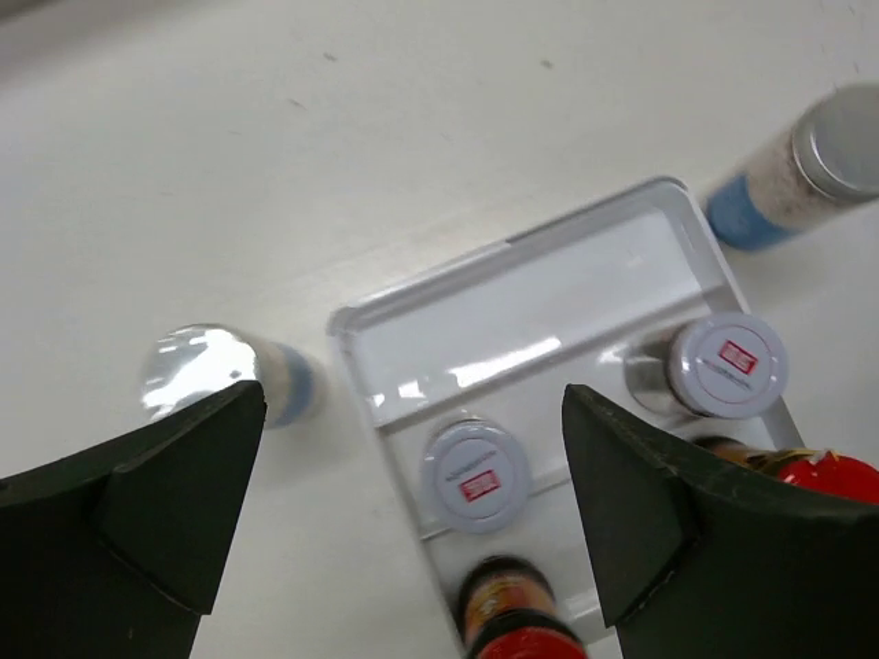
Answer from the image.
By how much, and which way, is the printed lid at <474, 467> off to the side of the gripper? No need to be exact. Right: 3 cm
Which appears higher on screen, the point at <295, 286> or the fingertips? The point at <295, 286>
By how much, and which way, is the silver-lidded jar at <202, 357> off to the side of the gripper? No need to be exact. Left: 11 cm
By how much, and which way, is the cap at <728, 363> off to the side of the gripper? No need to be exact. Right: 17 cm
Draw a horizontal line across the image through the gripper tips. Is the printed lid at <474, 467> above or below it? Below
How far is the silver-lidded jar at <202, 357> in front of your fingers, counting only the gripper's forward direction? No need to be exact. 8 cm
